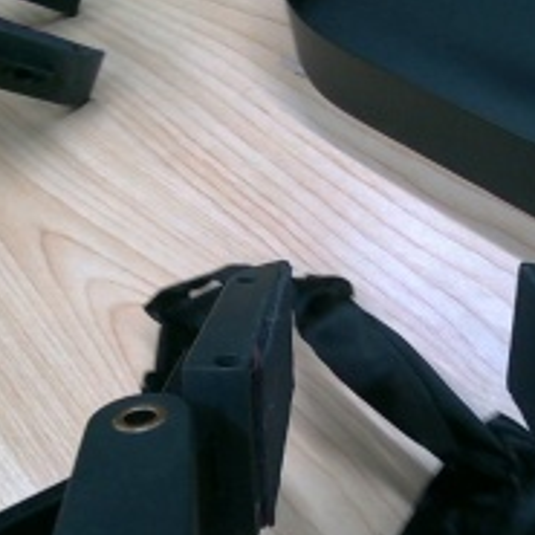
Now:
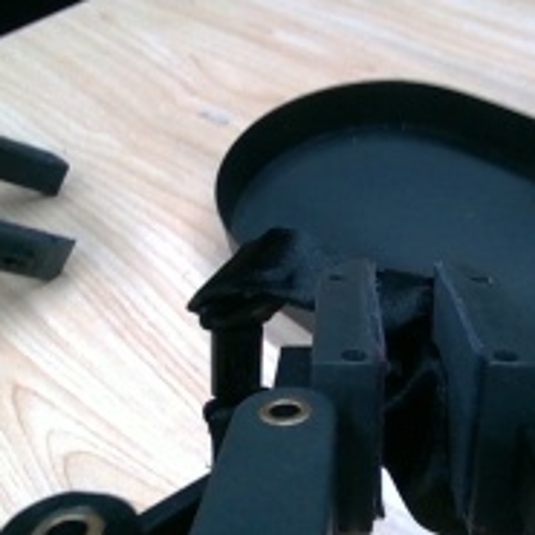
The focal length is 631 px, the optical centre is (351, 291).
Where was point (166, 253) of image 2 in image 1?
[217, 69]
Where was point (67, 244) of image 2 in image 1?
[94, 56]
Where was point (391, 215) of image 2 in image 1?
[505, 6]
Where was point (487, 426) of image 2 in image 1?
on the gripper
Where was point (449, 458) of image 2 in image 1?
on the gripper
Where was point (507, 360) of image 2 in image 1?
on the gripper
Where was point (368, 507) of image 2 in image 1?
on the gripper
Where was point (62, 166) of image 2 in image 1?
out of view
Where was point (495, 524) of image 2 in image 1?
on the gripper
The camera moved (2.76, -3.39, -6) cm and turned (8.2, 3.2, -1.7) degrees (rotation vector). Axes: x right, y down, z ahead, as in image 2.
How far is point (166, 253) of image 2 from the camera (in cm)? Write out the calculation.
Match in image 1: (217, 69)
Lens distortion: small
Corrected for the turn = (217, 69) rotated by (-8.2, -3.2, 1.7) degrees = (191, 160)
Parallax in y = 160 - 253 = -93 px
Pixels from centre = 160 - 291 = -131 px
Depth = (focal length · move down - pixels from centre · move ahead) / parallax = (631 · (-3.39) - (-131) · (-6)) / (-93) = (-2139.09 - 786) / (-93) = -2925.09 / (-93) = 31.5 cm
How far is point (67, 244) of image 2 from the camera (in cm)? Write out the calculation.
Match in image 1: (94, 56)
Lens distortion: small
Corrected for the turn = (94, 56) rotated by (-8.2, -3.2, 1.7) degrees = (70, 142)
Parallax in y = 142 - 244 = -102 px
Pixels from centre = 142 - 291 = -149 px
Depth = (focal length · move down - pixels from centre · move ahead) / parallax = (631 · (-3.39) - (-149) · (-6)) / (-102) = (-2139.09 - 894) / (-102) = -3033.09 / (-102) = 29.7 cm
